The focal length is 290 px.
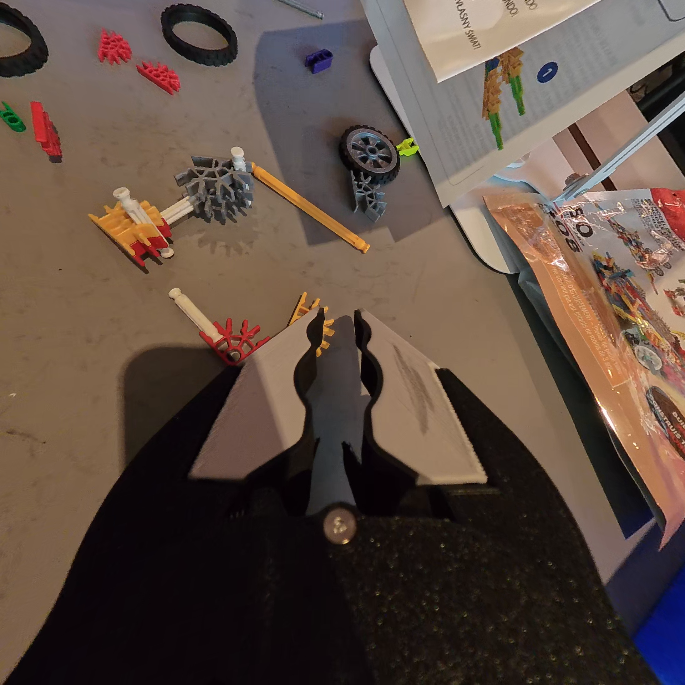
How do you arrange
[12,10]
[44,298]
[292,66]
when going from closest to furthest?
[44,298], [12,10], [292,66]

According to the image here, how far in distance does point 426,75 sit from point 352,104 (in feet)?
0.30

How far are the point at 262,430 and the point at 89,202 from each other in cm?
15.6

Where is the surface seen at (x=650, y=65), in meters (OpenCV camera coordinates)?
(0.108, -0.097, 0.101)

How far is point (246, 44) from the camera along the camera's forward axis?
204mm

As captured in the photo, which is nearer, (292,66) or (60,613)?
(60,613)

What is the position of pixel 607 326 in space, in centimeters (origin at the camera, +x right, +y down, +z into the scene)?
(18.3, -1.1, 19.9)

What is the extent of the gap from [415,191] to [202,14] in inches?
7.25

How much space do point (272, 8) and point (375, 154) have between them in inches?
5.90

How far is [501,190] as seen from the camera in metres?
0.24

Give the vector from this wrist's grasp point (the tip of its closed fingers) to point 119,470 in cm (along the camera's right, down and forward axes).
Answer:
(-9.1, 6.7, -3.6)

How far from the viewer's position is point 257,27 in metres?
0.21

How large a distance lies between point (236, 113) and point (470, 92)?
141 millimetres

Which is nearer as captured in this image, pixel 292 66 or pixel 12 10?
pixel 12 10

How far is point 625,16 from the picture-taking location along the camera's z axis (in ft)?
0.34

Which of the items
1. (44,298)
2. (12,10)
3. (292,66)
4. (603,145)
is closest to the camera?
(44,298)

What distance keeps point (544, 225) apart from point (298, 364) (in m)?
0.23

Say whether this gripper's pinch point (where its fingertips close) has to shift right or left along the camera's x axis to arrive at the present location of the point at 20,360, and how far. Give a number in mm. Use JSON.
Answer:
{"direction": "left", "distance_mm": 132}

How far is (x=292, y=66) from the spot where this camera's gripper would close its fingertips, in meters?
0.20

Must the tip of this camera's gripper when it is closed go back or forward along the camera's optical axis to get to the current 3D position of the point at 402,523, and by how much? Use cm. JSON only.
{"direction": "back", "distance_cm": 10.0}

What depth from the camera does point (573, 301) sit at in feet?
0.64

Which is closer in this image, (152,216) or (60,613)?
(60,613)

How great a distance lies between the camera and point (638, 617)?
0.17 m

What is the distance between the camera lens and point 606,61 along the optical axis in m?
0.11

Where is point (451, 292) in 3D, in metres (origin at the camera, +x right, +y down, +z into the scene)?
(0.074, -0.034, 0.195)

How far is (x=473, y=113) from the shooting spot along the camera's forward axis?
0.449 feet

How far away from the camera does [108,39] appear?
169mm
